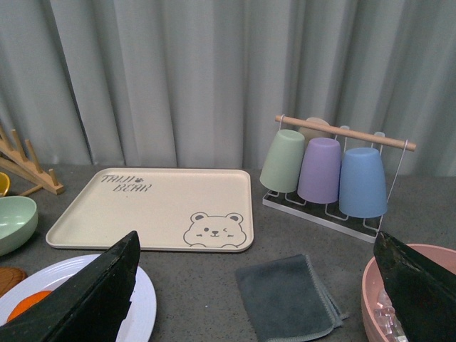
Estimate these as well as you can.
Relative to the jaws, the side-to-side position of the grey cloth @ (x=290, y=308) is 8cm right.
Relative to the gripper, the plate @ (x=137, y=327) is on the left.
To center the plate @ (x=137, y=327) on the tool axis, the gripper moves 12cm left and 27cm down.
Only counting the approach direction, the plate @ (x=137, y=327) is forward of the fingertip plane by 13cm.
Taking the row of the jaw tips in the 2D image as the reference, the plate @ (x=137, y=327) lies below it.
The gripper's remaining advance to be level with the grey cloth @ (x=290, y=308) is 17cm.
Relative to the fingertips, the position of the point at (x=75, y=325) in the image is lower.
